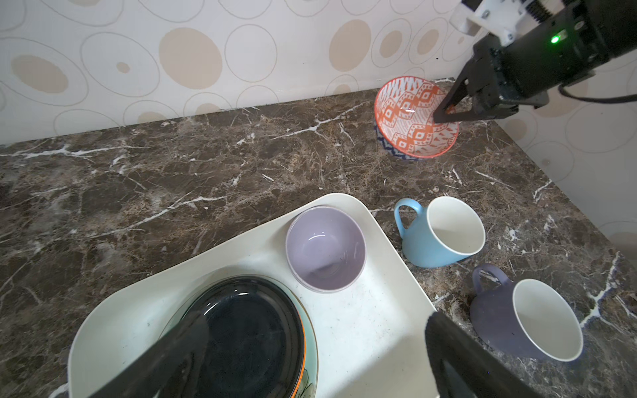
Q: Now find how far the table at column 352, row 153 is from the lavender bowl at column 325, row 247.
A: About 222 mm apart.
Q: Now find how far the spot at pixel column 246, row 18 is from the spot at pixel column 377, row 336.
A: About 538 mm apart.
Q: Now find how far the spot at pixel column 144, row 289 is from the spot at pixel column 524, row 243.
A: About 629 mm apart.
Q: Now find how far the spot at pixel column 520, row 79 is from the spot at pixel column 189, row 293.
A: About 457 mm apart.
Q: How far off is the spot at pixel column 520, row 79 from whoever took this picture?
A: About 221 mm from the camera.
